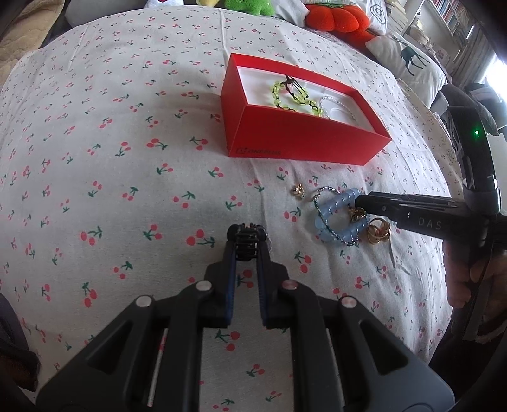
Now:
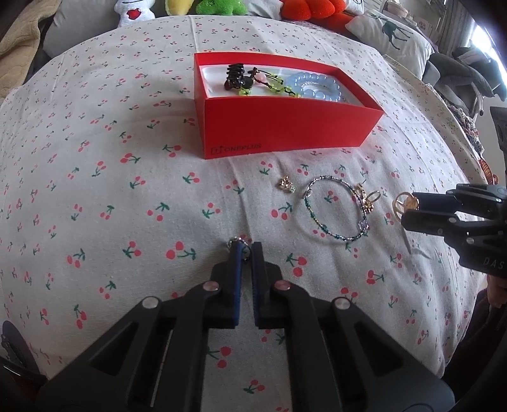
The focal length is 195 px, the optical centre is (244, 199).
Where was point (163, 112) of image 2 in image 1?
[191, 103]
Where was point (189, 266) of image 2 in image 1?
[207, 254]
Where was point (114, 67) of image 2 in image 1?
[140, 47]
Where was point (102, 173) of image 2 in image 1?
[126, 154]
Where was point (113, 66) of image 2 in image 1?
[138, 46]
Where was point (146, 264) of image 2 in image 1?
[167, 248]
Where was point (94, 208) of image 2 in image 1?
[115, 187]
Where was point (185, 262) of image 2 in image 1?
[203, 250]
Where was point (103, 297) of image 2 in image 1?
[117, 276]
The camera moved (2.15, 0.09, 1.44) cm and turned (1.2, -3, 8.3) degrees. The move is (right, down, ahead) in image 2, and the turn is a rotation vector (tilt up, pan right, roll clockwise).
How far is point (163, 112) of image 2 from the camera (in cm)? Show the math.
Same point in image 1: (191, 103)
Lens distortion: too large to triangulate
Depth by eye ≈ 16.7 cm
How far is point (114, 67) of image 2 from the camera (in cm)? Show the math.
Same point in image 1: (140, 47)
Lens distortion: too large to triangulate
Depth by eye ≈ 20.8 cm
